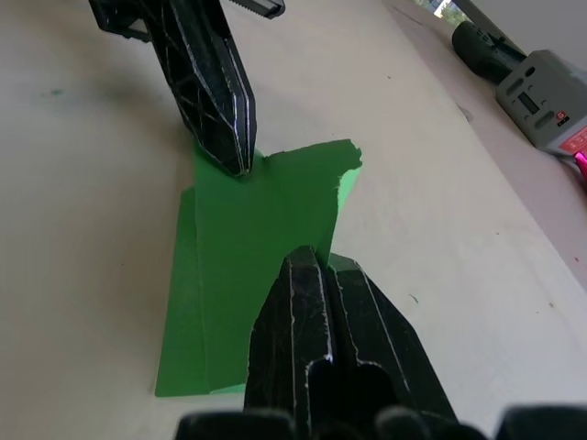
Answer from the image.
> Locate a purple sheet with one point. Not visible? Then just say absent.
absent
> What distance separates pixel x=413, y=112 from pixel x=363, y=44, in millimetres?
89 mm.
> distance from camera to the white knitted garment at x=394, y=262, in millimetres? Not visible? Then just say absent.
absent
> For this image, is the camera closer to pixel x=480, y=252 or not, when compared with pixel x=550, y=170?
Yes.
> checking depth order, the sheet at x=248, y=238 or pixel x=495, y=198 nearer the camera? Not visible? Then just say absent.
The sheet at x=248, y=238.
